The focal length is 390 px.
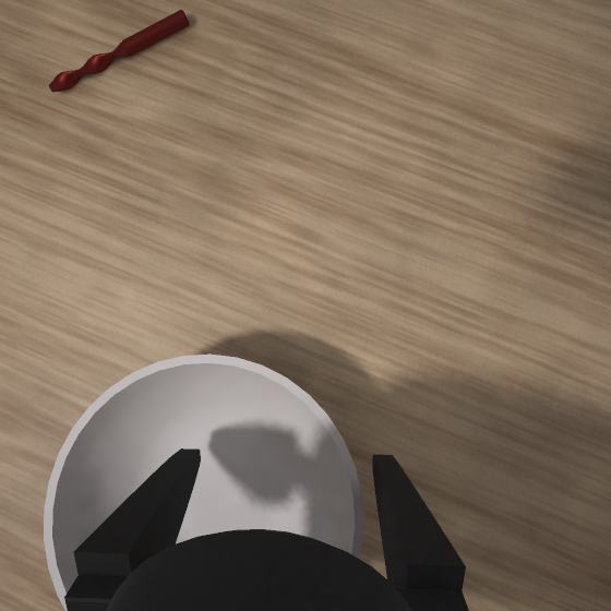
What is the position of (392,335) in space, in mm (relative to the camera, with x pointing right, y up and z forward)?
(36, -13, 162)

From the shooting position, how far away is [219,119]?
0.173 meters

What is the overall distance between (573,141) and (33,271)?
0.242 m

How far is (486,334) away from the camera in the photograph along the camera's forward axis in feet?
0.526

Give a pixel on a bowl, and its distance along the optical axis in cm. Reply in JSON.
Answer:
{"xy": [241, 446], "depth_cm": 15.5}

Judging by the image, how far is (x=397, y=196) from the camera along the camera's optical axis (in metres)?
0.167

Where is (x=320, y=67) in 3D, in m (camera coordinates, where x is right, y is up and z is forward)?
(0.007, 0.108, 0.174)

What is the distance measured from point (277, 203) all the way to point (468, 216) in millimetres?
83

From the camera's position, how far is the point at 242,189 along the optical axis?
0.170 meters

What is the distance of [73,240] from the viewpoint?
0.170m

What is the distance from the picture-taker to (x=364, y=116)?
171 mm

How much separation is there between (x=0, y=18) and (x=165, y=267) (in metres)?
0.146

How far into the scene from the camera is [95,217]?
0.171 metres

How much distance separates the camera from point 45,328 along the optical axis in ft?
0.547

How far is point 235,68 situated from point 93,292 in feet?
0.391
